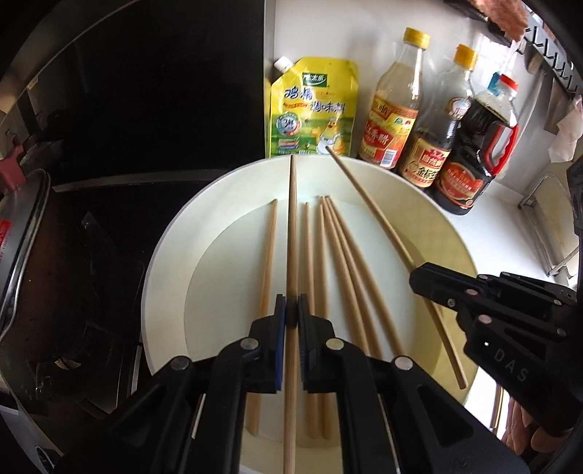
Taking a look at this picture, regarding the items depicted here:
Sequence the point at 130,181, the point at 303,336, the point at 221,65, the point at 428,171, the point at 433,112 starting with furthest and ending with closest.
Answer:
the point at 130,181 > the point at 428,171 > the point at 433,112 > the point at 221,65 > the point at 303,336

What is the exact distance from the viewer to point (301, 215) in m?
0.247

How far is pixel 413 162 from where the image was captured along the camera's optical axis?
11.10 inches

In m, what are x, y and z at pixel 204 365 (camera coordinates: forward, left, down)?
(0.072, 0.033, 0.047)

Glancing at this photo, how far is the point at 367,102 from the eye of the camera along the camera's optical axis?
0.888ft

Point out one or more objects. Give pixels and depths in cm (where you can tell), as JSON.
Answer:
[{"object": "white bowl", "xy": [164, 263], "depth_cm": 15.8}, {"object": "yellow seasoning pouch", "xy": [313, 109], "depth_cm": 28.0}, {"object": "metal rack", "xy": [546, 226]}]

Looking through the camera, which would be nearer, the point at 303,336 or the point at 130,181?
the point at 303,336

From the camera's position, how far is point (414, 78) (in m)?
0.186

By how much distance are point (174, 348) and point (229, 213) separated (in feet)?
0.467

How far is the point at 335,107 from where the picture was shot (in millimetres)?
271

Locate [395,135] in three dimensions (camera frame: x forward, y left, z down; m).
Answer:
(0.247, -0.139, -0.144)

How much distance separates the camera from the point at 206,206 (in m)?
0.197

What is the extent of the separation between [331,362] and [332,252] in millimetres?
157

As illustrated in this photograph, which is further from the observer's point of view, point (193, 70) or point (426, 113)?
point (426, 113)

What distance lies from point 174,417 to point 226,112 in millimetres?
286

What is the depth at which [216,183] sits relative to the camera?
0.634 feet

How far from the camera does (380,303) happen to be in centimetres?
19.4

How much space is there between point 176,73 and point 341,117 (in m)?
0.232
